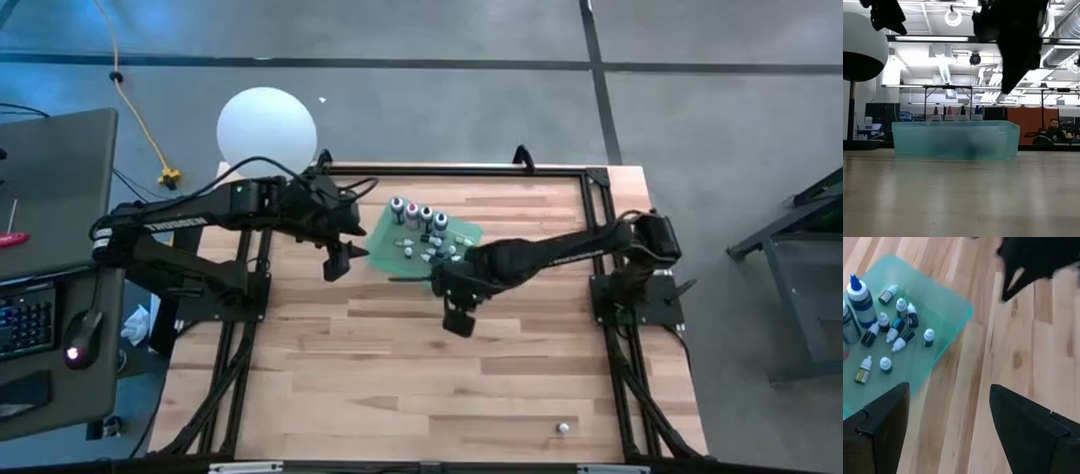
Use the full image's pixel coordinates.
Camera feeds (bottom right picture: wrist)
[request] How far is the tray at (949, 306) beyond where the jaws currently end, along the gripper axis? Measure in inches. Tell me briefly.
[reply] Approx. 12.1 in.
